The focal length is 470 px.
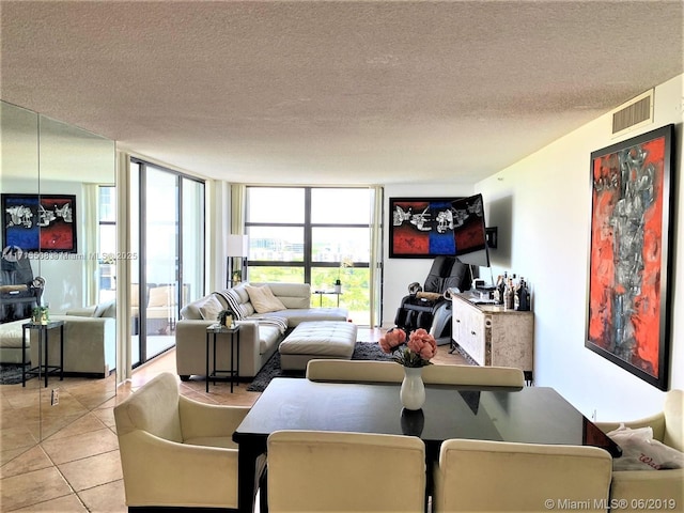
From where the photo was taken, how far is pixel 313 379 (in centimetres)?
273

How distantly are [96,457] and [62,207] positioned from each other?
191 centimetres

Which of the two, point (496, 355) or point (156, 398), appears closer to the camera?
point (156, 398)

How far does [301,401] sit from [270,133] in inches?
97.9

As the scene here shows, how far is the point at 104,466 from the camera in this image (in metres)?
3.09

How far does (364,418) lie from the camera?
6.97 ft

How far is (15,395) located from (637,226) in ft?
14.1

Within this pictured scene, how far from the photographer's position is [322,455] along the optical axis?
167 centimetres

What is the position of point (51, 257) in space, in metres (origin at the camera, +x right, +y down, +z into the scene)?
(-2.25, 0.00, 3.66)

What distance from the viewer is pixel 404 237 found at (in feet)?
26.6

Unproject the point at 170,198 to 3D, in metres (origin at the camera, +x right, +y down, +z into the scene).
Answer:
(-2.36, -0.80, 6.49)

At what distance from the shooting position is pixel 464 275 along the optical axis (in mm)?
7266

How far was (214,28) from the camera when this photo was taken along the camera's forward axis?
77.5 inches

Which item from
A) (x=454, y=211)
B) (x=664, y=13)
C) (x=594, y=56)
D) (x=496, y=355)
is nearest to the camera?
(x=664, y=13)

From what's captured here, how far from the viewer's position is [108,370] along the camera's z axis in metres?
4.54

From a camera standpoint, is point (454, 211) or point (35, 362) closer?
point (35, 362)

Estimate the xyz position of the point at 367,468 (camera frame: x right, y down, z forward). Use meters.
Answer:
(0.09, 0.75, 1.67)

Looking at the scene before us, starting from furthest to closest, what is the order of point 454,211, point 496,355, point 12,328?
point 454,211, point 496,355, point 12,328

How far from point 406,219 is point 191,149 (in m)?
4.22

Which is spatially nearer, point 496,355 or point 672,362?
point 672,362

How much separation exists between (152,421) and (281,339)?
4030mm

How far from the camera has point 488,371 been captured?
2.71 meters

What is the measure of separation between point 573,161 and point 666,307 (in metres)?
1.73
